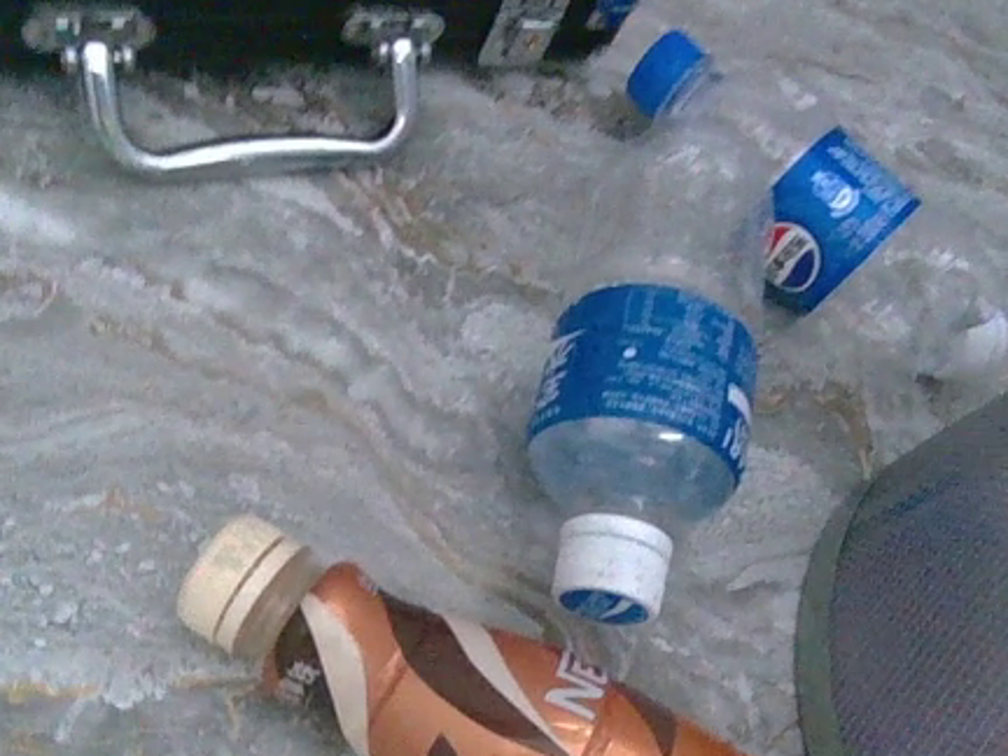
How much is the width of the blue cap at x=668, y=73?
3.0 cm
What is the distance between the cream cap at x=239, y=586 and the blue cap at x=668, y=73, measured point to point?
24.8 cm
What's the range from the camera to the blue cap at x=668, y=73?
33.8 cm
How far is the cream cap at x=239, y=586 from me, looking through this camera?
21.7 cm
